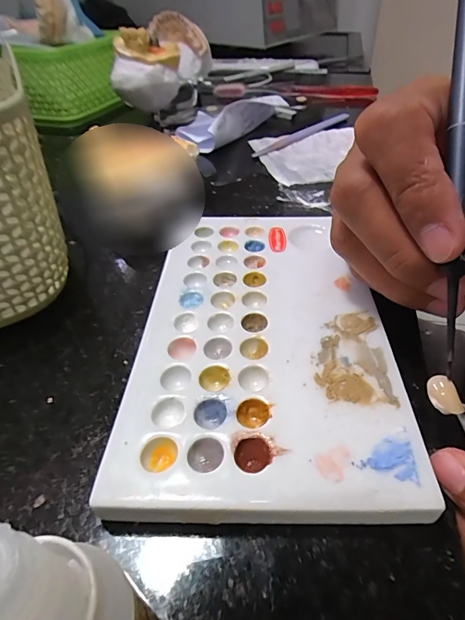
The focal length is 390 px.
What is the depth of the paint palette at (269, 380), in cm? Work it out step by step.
Edge pixels: (89, 499), (444, 499)
Real span ≈ 14.4 cm
Span in pixels = 444 - 89 = 355 px
Depth = focal length · real span / span in pixels = 390 · 14.4 / 355 = 15.8 cm
